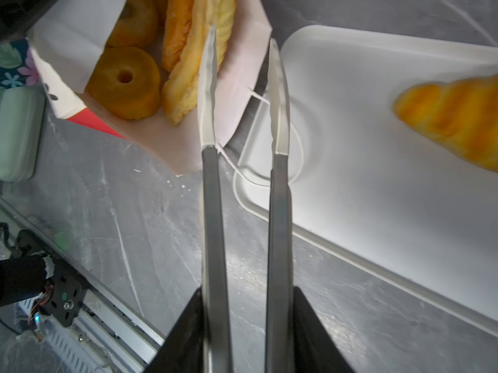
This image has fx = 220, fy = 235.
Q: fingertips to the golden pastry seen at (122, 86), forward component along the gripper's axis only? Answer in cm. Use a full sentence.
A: Only counting the approach direction, the golden pastry seen at (122, 86) is forward of the fingertip plane by 24.4 centimetres.
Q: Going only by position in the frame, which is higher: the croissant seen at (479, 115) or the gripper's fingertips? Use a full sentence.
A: The croissant seen at (479, 115) is higher in the frame.
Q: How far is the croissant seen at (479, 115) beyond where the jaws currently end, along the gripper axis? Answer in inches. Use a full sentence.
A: Along the tool axis, the croissant seen at (479, 115) sits beyond the tool tip by 4.2 inches.
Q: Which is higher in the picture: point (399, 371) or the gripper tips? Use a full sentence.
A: The gripper tips are higher in the picture.
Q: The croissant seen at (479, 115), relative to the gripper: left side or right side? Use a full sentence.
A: Measured against the claw, the croissant seen at (479, 115) lies right.
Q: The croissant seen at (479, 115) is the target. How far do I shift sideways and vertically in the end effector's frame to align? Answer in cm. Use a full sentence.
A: To center the croissant seen at (479, 115) on the tool axis, the gripper moves 18.5 centimetres to the right and 5.1 centimetres up.
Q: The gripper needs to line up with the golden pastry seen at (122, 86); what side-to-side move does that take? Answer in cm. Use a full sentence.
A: The TCP must translate sideways to align with the golden pastry seen at (122, 86), by 16.1 centimetres to the left.
